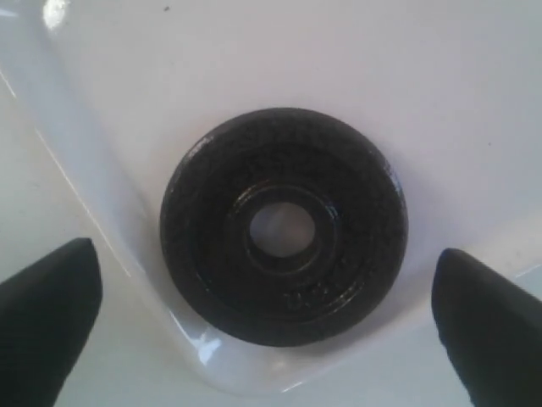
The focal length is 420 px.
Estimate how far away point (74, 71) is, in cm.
17.5
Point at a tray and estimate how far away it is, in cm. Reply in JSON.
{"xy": [255, 69], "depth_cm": 17.4}
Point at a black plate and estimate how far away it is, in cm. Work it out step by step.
Location: (212, 230)
Endpoints: (172, 276), (394, 178)
Span in pixels = sqrt((394 - 172)**2 + (276 - 178)**2) = 243 px
True span ~ 9.3 cm
Distance = focal length * true span / span in pixels = 420 * 9.3 / 243 = 16.1 cm
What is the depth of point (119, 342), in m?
0.191
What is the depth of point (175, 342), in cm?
18.7
